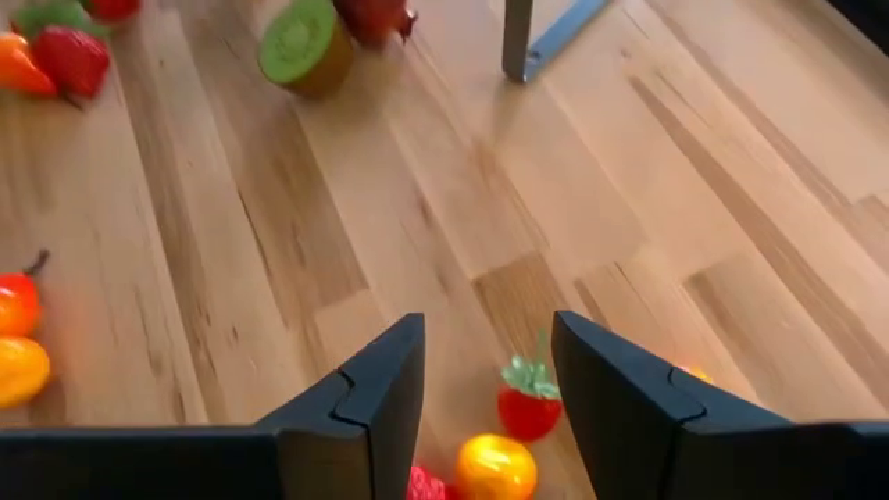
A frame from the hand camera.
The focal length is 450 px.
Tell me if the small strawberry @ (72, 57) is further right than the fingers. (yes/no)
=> no
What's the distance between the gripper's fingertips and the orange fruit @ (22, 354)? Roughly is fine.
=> roughly 21 centimetres
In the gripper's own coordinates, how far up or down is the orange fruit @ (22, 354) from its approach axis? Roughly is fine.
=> 5 centimetres down
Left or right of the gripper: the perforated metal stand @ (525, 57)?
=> right
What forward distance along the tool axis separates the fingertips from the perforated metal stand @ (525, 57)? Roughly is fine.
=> roughly 16 centimetres
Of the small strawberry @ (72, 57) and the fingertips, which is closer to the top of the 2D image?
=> the small strawberry @ (72, 57)
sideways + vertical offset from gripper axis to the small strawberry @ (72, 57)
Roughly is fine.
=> 22 centimetres left, 7 centimetres up
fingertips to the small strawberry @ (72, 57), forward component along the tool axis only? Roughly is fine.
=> roughly 17 centimetres
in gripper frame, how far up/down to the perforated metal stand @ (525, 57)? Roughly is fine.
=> 7 centimetres up
